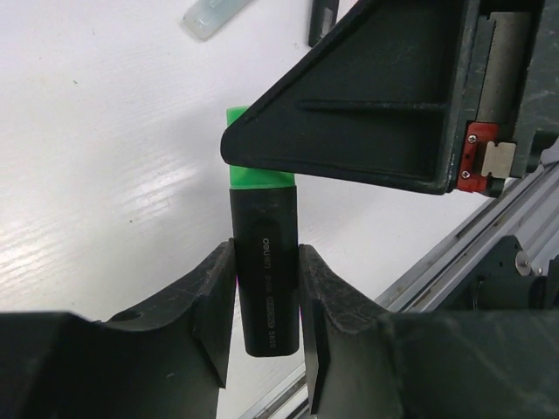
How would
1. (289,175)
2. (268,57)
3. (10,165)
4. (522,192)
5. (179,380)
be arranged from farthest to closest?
(522,192) → (268,57) → (10,165) → (289,175) → (179,380)

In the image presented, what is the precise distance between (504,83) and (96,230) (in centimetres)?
22.1

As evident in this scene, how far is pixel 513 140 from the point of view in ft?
0.285

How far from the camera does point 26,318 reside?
3.4 cm

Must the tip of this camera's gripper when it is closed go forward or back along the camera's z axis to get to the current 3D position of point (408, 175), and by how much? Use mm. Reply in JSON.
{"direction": "back", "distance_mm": 43}

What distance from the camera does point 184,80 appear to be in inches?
10.15

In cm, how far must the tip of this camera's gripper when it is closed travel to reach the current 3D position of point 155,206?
11.9

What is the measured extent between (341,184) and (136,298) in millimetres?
191

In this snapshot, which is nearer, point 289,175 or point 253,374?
point 289,175

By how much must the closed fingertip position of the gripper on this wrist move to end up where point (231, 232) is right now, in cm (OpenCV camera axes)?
(-3.2, -0.3, 10.7)

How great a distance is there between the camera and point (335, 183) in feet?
1.008

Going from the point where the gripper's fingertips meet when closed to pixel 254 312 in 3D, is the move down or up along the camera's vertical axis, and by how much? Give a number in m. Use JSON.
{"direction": "down", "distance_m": 0.024}

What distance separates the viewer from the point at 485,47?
89mm

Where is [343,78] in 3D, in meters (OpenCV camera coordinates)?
(0.020, -0.044, 0.110)

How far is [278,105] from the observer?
11.9 cm

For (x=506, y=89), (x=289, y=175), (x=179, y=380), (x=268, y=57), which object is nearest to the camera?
(x=179, y=380)

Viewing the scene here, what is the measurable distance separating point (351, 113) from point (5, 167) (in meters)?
0.205

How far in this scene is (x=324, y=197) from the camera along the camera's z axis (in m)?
0.300

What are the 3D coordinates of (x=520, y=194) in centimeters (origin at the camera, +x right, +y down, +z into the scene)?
(32.3, -2.7, 45.9)

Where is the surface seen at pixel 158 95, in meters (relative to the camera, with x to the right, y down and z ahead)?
(-0.090, -0.086, 0.247)

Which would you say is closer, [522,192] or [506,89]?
[506,89]

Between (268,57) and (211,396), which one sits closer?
(211,396)

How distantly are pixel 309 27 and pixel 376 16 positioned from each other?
0.248 meters

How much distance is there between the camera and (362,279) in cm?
30.4

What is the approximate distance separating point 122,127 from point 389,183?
0.196 metres

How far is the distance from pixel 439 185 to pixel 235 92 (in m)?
0.217

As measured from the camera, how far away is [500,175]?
0.291ft
